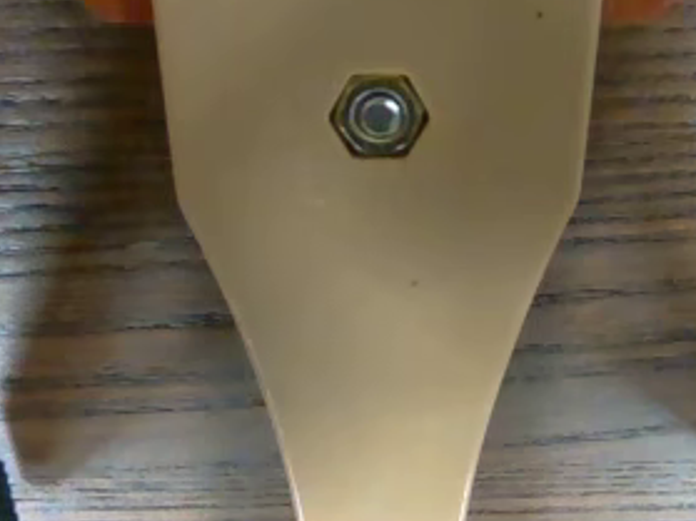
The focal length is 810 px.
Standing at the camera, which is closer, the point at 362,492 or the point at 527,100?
the point at 527,100

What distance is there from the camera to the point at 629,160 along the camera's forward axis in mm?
82

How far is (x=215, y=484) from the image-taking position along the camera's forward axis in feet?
0.34

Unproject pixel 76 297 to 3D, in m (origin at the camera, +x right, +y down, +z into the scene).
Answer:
(-0.030, 0.004, 0.092)

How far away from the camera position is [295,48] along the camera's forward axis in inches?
2.39

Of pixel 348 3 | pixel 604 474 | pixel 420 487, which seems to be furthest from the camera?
pixel 604 474

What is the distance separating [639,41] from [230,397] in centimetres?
6.1

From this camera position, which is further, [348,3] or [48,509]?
[48,509]

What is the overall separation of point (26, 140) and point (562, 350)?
63 mm

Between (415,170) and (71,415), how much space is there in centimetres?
5.8

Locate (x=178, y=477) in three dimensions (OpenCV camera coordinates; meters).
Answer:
(-0.021, 0.027, 0.105)

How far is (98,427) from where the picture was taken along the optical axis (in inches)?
3.99

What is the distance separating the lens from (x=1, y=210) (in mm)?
88

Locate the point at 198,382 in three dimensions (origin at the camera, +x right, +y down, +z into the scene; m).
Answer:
(-0.017, 0.014, 0.098)

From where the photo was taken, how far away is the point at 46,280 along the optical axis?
0.300 ft

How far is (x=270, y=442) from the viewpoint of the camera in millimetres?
102

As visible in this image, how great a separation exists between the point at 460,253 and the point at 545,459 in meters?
0.04

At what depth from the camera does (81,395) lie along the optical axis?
9.9cm

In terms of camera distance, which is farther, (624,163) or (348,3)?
(624,163)

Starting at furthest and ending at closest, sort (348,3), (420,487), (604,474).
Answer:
(604,474) > (420,487) > (348,3)

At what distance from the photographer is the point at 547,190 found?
0.07 m

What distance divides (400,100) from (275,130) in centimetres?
1.0
